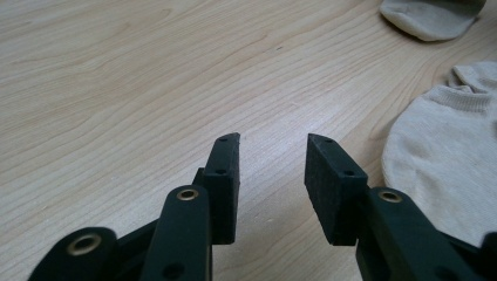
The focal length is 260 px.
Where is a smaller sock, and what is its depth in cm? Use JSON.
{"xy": [430, 18], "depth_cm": 24.1}
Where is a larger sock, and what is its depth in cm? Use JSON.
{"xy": [433, 158], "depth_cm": 15.7}
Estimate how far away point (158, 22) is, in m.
0.243
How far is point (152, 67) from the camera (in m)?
0.207
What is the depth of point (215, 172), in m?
0.077
